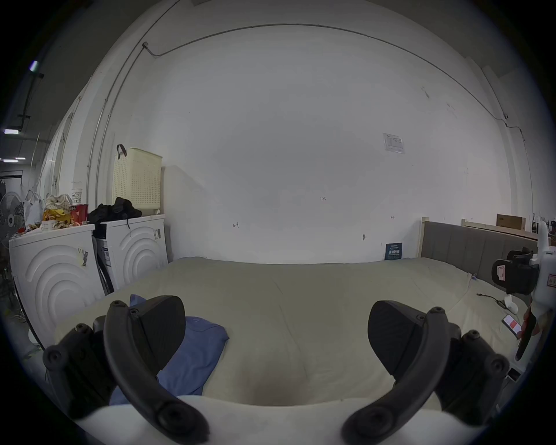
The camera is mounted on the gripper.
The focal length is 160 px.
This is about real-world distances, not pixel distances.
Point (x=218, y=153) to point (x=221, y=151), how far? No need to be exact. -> Somewhere around 1 in.
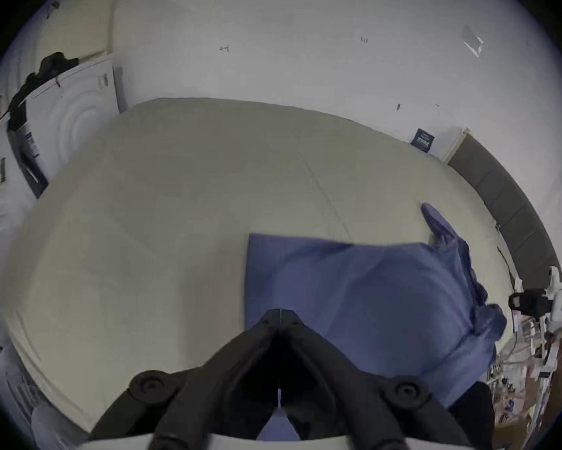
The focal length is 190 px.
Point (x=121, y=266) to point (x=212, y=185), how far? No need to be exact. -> Somewhere around 9 in.
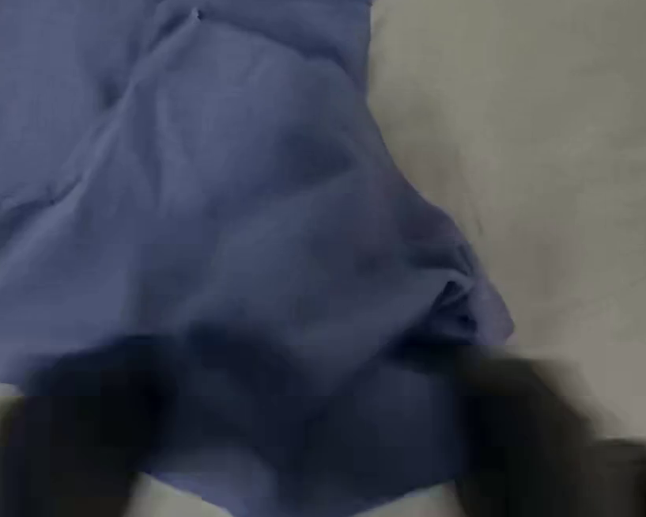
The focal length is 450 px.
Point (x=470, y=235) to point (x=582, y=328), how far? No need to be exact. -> Somewhere around 2 in.
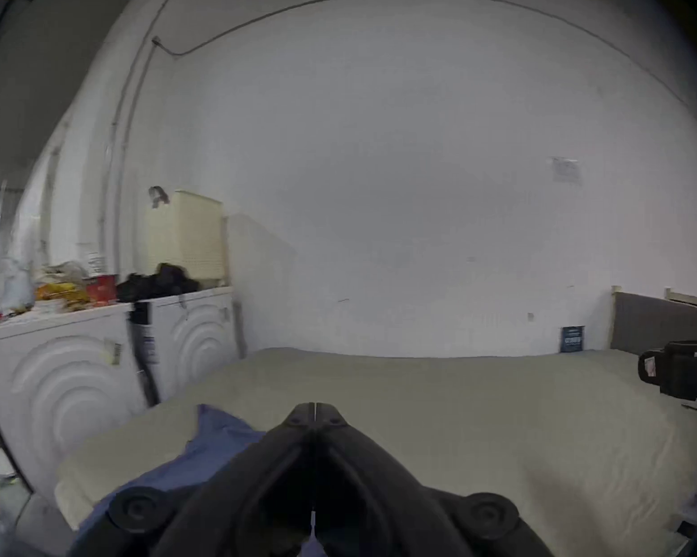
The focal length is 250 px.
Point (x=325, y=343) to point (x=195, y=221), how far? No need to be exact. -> Somewhere around 37 in.
